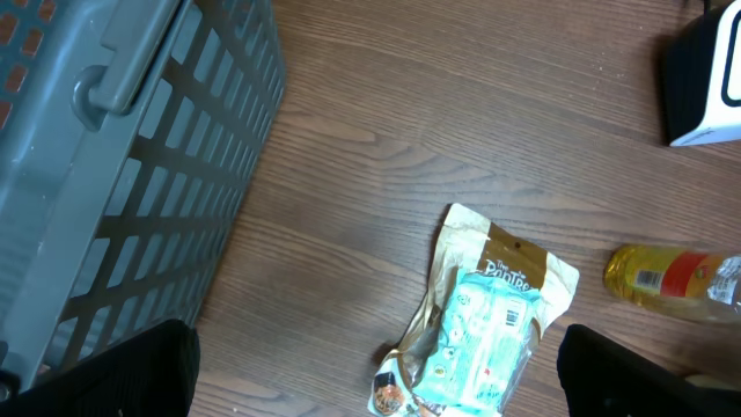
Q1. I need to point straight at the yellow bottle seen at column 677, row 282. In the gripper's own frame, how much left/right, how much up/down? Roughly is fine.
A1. It's 26 cm to the right and 12 cm down.

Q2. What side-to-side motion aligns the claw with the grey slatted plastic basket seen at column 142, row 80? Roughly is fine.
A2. About 8 cm to the left, I think.

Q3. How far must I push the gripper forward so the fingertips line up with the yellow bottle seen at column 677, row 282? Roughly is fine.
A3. 18 cm ahead.

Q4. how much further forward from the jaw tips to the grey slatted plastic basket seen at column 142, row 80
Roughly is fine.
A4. Still 8 cm.

